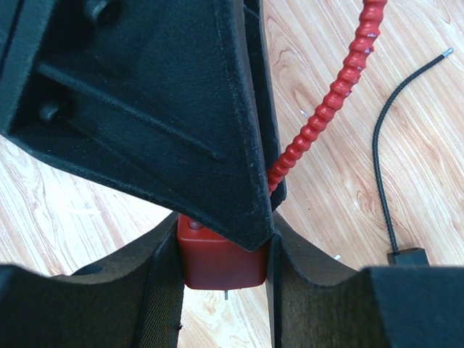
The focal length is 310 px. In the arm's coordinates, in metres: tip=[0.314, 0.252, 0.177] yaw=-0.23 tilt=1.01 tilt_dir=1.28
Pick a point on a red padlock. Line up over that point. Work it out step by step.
Red padlock: at (223, 267)
Where the gripper would land: (228, 213)
Gap right in the picture ≈ -0.003 m
Gap up in the picture ≈ -0.020 m
Picture right, in the arm's axes = (cos(yaw), sin(yaw)) = (cos(-0.23), sin(-0.23)) = (0.974, -0.228)
Picture up, in the arm's axes = (-sin(yaw), cos(yaw)) = (0.228, 0.974)
Move = gap right × picture right + gap up × picture up = -0.003 × (0.974, -0.228) + (-0.020) × (0.228, 0.974) = (-0.007, -0.019) m
New position = tip + move = (0.314, 0.252) + (-0.007, -0.019) = (0.307, 0.233) m
Length of the move = √((-0.007)² + (-0.019)²) = 0.02025 m
Lined up before moving (within 0.02 m)? 0.02025 ≥ 0.02, so no
